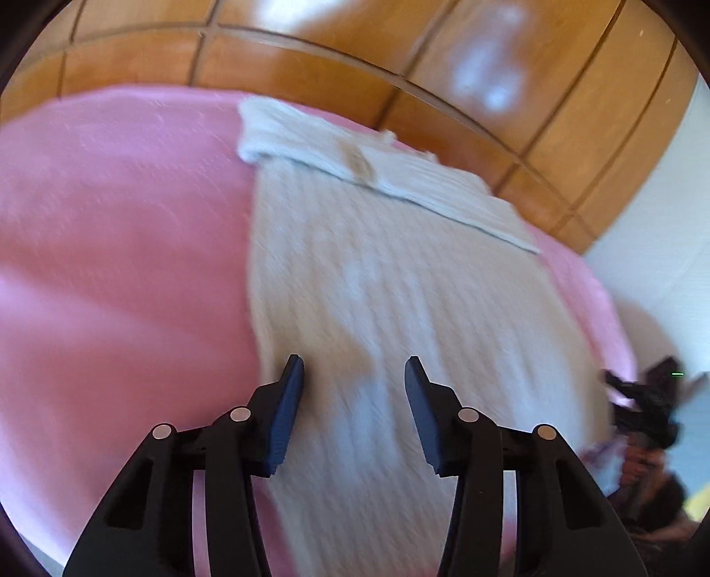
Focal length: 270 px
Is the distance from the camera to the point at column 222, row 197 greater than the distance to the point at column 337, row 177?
No.
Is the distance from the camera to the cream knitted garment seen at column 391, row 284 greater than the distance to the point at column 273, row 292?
Yes.
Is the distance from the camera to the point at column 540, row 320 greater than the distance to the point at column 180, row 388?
Yes.
